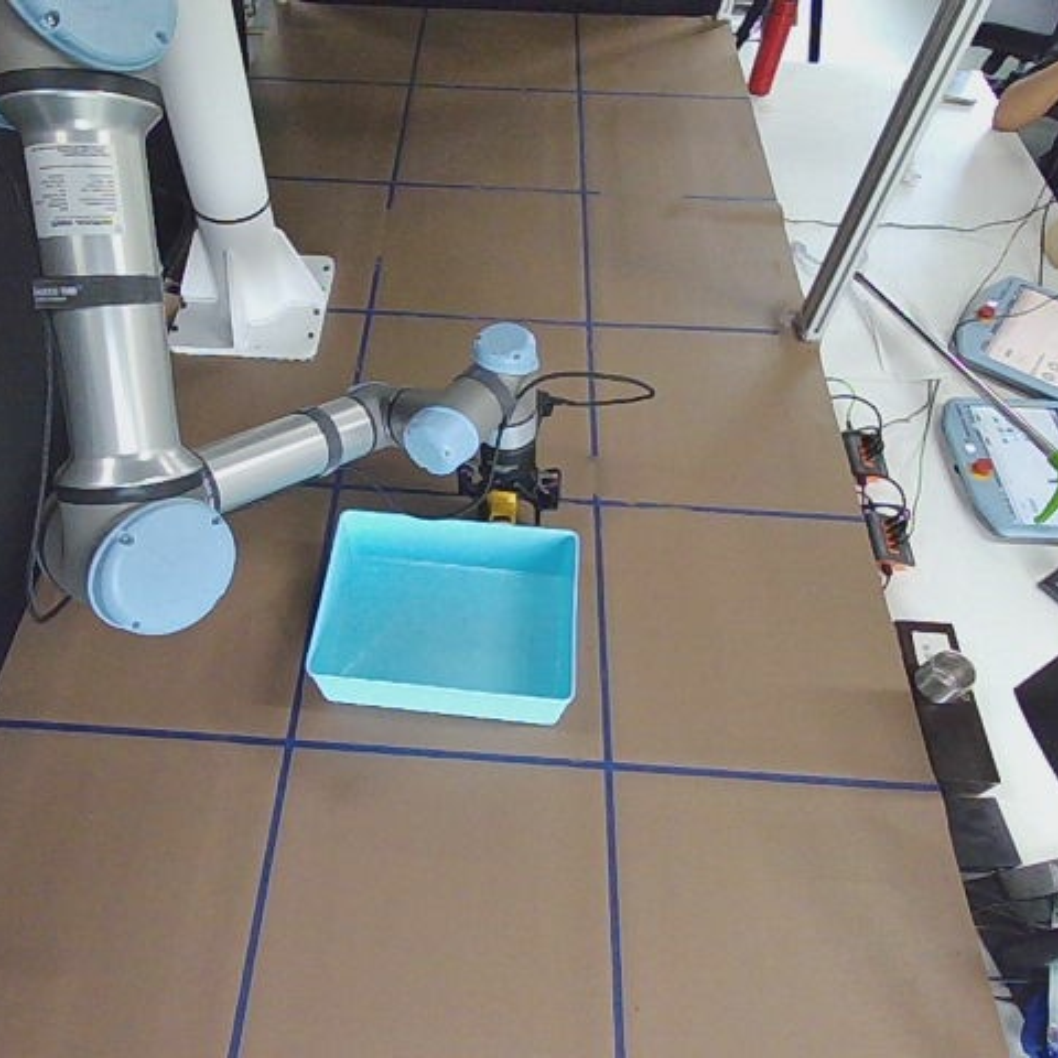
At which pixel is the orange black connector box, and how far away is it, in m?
(865, 450), 1.380 m
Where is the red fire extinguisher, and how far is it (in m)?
(774, 31), 2.013 m
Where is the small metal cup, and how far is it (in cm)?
(946, 675), 109.1 cm
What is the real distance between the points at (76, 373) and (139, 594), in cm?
17.5
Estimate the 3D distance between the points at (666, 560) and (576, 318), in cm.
52.2
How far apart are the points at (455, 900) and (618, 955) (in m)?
0.186
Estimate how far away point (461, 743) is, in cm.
102.4
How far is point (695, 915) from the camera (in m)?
0.912
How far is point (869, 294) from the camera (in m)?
1.653
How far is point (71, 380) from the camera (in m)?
0.622
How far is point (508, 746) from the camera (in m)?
1.020
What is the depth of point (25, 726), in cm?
103.5
